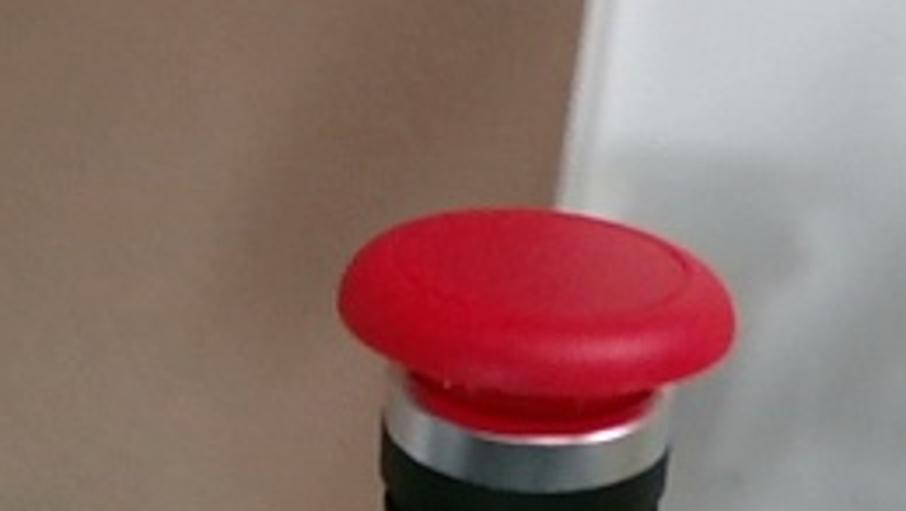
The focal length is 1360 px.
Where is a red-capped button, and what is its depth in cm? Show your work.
Location: (533, 320)
Opposite edges: (344, 322), (732, 322)
Size in the image = 732 - 344 = 388 px
Real size ~ 3.9 cm
Distance from the camera = focal length * real size / size in the image = 1360 * 3.9 / 388 = 13.7 cm
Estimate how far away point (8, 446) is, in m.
0.420
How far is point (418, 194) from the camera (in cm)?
36.6
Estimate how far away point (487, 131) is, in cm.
35.6
